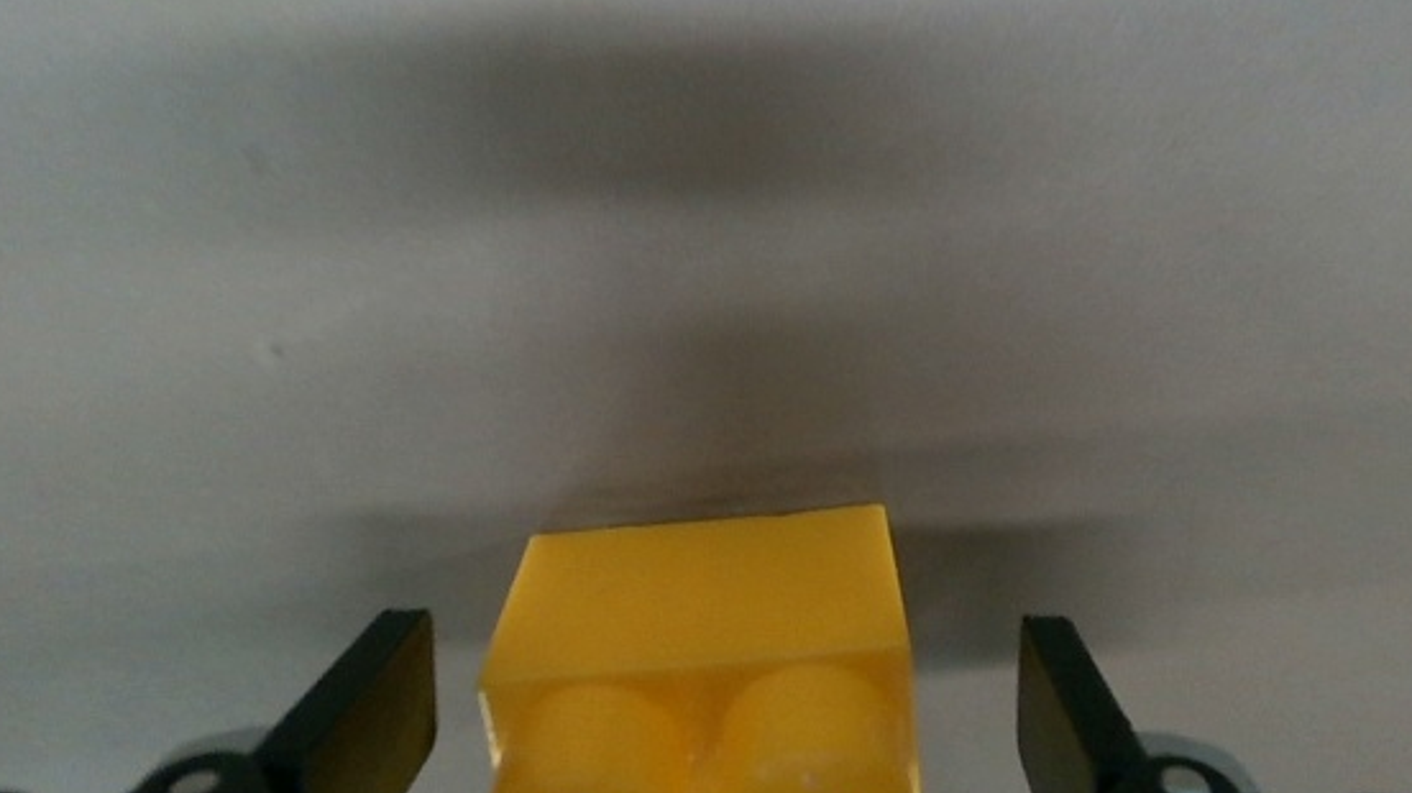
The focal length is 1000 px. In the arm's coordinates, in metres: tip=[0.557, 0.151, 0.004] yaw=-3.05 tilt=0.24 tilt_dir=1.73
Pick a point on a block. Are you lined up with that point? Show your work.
Block: at (697, 674)
Going straight down, the gripper lands at: (731, 636)
Gap right in the image ≈ -0.004 m
Gap up in the image ≈ 0.010 m (as if seen from straight overhead; perspective puts the point's pixel below the landing spot)
Image right, in the arm's axes = (cos(yaw), sin(yaw)) = (cos(-3.05), sin(-3.05)) = (-0.996, -0.091)
Image up, in the arm's axes = (-sin(yaw), cos(yaw)) = (0.091, -0.996)
Move = gap right · image right + gap up · image up = -0.004 · (-0.996, -0.091) + 0.010 · (0.091, -0.996) = (0.005, -0.010) m
Goal = tip + move = (0.557, 0.151) + (0.005, -0.010) = (0.562, 0.141) m
Distance to move = √(0.005² + (-0.010)²) = 0.011 m
Lined up (within 0.02 m)? 0.011 < 0.02, so yes
